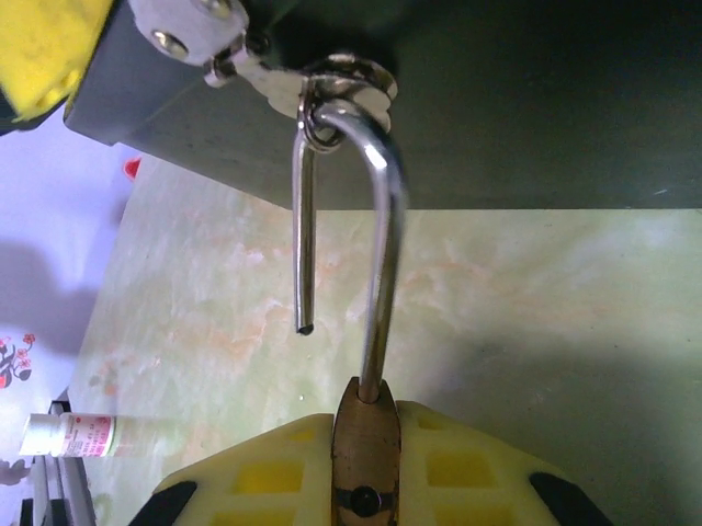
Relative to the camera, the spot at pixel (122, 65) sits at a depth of 8.2 centimeters.
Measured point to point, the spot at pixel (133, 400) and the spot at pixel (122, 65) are 26.7 centimeters apart.
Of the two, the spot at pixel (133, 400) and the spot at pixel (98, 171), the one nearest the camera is the spot at pixel (133, 400).
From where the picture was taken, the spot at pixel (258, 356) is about 17.5 centimeters away.
